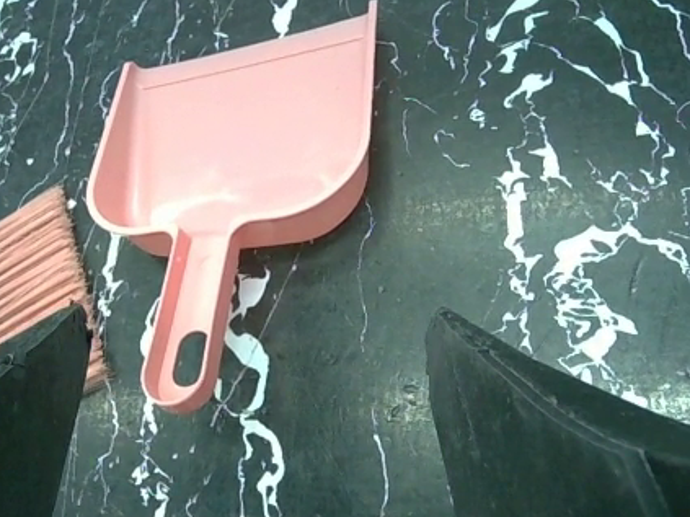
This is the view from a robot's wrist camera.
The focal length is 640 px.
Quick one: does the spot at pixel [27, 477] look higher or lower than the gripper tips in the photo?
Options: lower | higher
lower
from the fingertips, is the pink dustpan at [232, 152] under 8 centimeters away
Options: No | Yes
No
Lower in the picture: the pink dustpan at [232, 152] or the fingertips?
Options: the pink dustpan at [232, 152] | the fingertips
the fingertips
